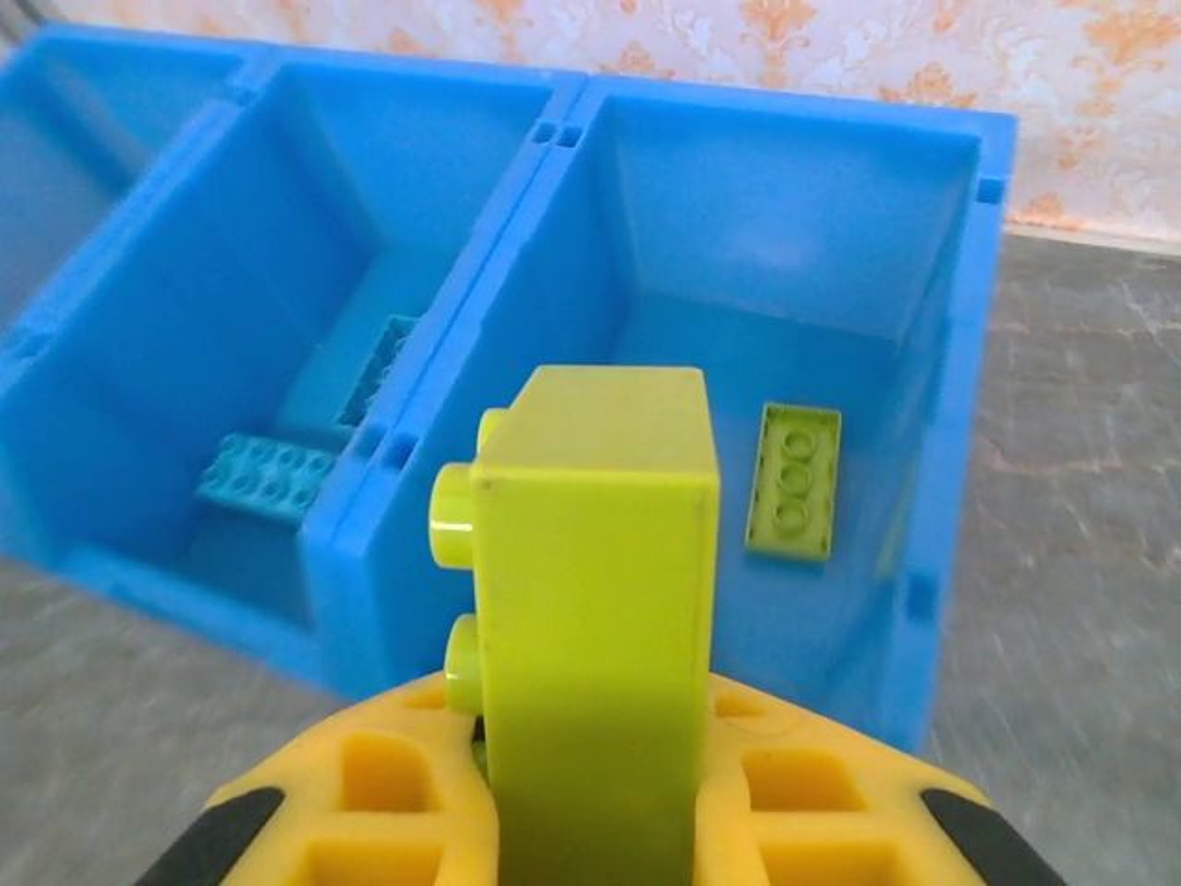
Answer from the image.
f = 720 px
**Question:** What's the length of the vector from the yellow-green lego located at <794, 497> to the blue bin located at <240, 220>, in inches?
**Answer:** Best guess: 10.4 inches.

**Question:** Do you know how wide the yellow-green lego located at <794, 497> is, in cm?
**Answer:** Best guess: 3.1 centimeters.

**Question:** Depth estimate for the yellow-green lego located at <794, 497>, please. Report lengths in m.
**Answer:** About 0.284 meters from the camera.

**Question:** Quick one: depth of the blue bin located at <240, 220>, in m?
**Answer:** Roughly 0.313 meters.

